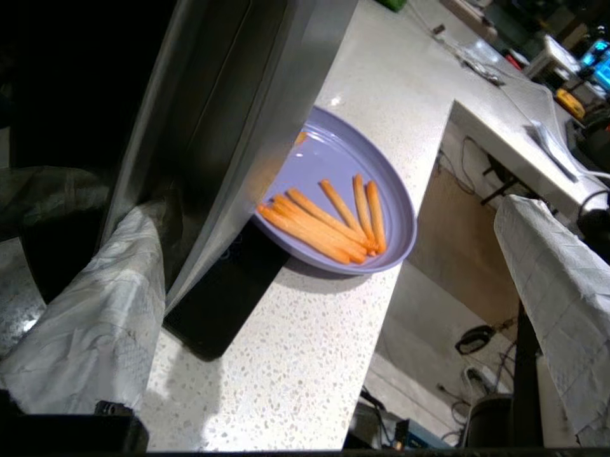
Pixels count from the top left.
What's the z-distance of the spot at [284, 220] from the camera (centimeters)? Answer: ~34.0 cm.
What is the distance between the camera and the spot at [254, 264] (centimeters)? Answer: ~31.3 cm.
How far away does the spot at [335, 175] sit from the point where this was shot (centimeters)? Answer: ~42.1 cm.
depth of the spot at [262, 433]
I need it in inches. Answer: ~9.8 in.
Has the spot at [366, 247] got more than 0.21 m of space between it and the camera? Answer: Yes.
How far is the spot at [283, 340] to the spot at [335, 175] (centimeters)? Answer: ~19.1 cm.
